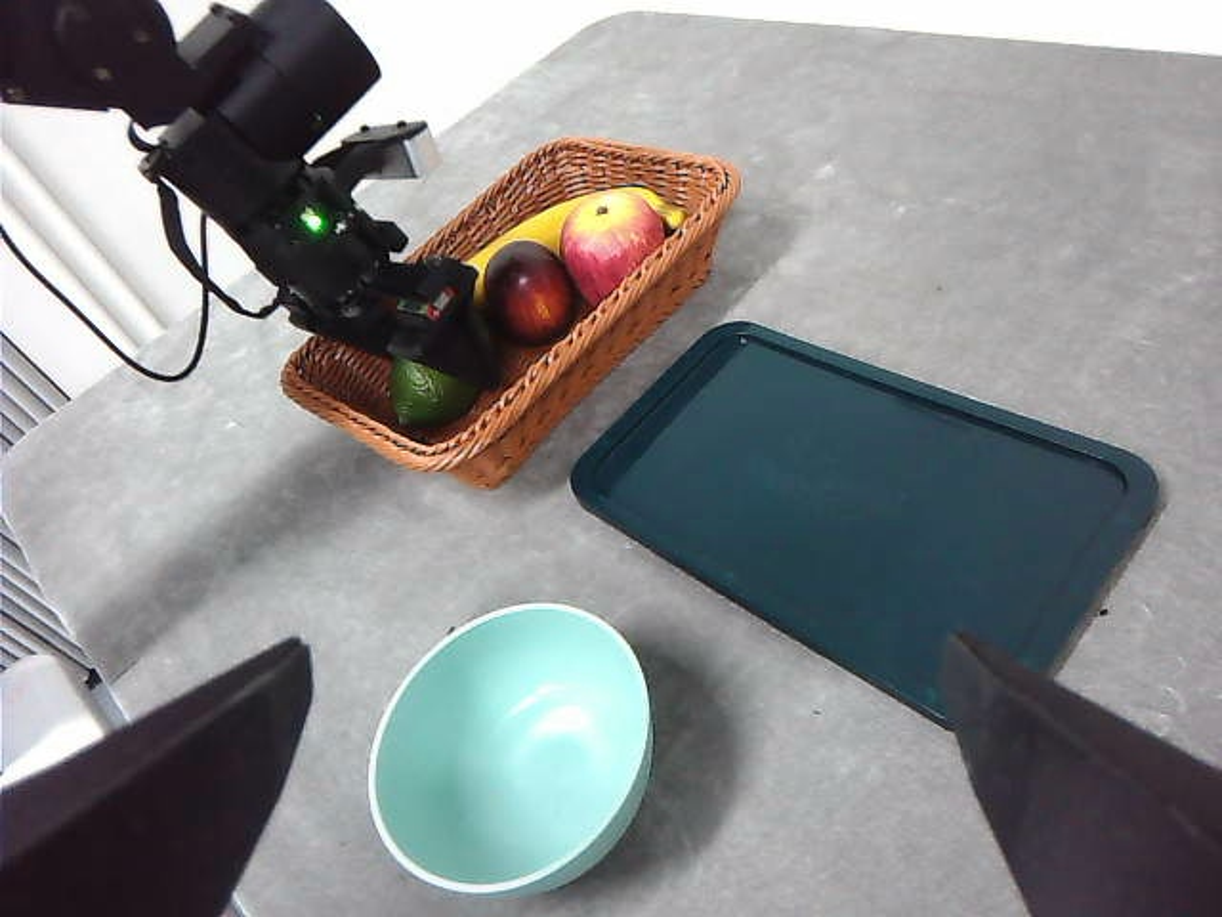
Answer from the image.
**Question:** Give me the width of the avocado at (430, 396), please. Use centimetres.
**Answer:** It measures about 4.7 centimetres.

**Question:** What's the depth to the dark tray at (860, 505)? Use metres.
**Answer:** That's 0.436 metres.

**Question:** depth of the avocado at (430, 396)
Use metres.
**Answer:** Close to 0.532 metres.

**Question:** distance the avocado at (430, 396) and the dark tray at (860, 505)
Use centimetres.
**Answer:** The distance is about 26.5 centimetres.

